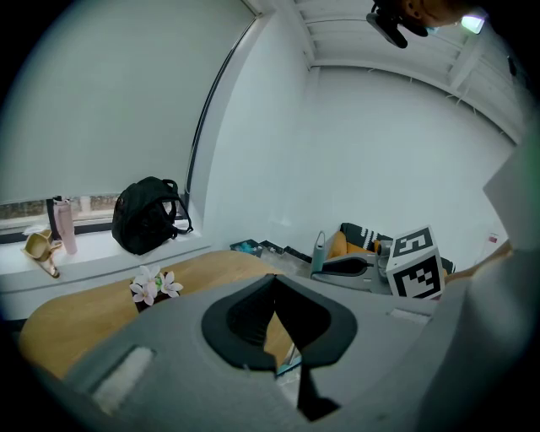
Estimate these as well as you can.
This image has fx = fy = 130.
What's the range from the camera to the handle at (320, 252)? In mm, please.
194
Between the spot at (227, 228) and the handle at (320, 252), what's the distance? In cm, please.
92.3
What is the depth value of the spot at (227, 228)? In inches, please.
39.5
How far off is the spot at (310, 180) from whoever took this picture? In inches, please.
57.0
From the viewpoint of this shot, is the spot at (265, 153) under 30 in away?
Nope
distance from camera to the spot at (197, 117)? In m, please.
0.701
